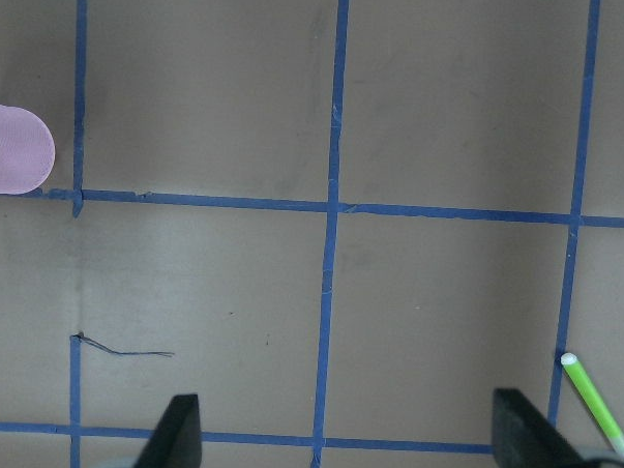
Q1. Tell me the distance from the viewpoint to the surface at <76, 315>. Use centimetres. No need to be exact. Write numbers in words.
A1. forty-eight centimetres

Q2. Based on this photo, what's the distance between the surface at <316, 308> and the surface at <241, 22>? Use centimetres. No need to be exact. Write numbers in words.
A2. twenty-eight centimetres

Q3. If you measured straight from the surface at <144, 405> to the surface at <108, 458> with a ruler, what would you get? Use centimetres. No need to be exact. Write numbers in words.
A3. seven centimetres

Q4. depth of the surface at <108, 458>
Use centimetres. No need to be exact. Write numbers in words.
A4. forty-nine centimetres

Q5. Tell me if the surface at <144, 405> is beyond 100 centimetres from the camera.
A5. no

